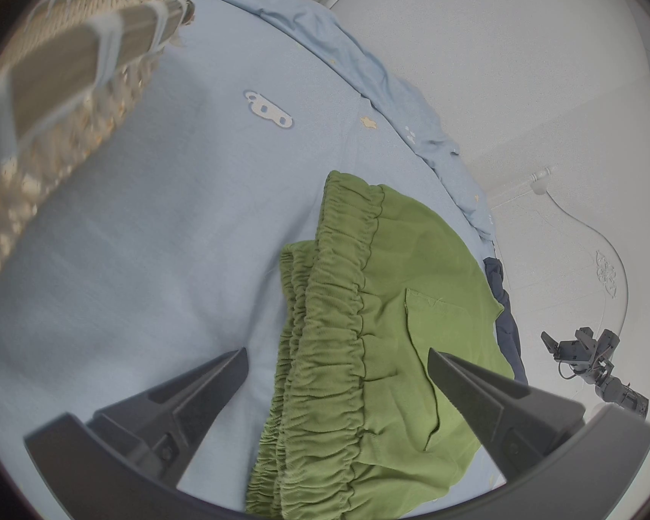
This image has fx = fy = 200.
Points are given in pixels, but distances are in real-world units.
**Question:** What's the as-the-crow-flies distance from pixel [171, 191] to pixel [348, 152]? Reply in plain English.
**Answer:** 0.177 metres

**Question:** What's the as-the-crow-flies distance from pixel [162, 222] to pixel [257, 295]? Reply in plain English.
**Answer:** 0.058 metres

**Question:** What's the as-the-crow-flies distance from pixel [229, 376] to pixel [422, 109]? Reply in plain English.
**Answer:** 0.705 metres

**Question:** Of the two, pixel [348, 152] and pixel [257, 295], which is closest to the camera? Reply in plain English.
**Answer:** Pixel [257, 295] is nearer.

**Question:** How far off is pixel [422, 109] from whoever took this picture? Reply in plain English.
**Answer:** It's about 0.452 metres away.

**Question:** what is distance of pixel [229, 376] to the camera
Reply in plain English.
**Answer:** Pixel [229, 376] sits about 0.070 metres away.

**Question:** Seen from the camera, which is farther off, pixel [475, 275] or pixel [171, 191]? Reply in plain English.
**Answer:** Farther: pixel [475, 275]

